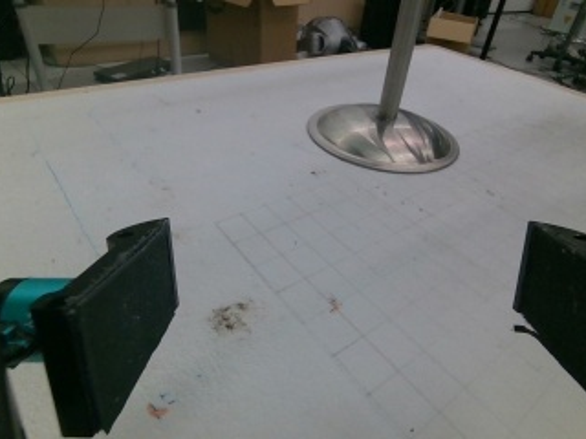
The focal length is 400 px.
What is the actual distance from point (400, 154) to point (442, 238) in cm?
11.0

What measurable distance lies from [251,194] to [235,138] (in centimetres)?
9.1

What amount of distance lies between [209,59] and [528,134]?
208.7cm

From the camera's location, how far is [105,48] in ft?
6.23

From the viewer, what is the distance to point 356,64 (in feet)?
1.87

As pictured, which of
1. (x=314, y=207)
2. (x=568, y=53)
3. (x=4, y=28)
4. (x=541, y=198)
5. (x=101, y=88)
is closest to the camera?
(x=314, y=207)

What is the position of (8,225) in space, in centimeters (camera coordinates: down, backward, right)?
(0.4, -23.6, -16.7)

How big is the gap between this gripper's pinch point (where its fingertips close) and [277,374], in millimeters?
91

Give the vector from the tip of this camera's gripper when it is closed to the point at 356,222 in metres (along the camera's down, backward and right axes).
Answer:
(-0.004, -0.159, 0.030)

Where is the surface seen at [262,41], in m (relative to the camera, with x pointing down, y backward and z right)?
(-0.852, -1.886, -0.143)

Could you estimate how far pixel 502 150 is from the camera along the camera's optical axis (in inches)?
15.27

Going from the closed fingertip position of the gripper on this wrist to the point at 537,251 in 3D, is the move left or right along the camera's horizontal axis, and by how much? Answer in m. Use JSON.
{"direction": "right", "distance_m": 0.044}

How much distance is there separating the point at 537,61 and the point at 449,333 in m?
3.71

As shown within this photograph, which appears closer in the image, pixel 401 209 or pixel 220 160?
pixel 401 209

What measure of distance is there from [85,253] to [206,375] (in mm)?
105

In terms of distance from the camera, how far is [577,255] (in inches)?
3.07

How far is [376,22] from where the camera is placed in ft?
8.43

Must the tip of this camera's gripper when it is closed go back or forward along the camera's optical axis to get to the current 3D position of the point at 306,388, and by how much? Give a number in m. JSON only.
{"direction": "forward", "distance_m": 0.058}

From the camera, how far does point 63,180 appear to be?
0.917 feet

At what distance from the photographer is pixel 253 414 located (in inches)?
6.27

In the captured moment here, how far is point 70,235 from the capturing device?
0.766 feet

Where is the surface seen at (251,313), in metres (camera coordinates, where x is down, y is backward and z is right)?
(0.048, -0.201, -0.021)

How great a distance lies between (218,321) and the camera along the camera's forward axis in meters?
0.20

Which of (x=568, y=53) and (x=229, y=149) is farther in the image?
(x=568, y=53)

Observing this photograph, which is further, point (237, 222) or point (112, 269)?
point (237, 222)

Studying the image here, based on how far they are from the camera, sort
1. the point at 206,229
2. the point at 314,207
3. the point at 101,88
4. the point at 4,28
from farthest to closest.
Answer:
1. the point at 4,28
2. the point at 101,88
3. the point at 314,207
4. the point at 206,229

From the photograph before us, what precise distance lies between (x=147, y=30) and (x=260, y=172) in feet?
5.31
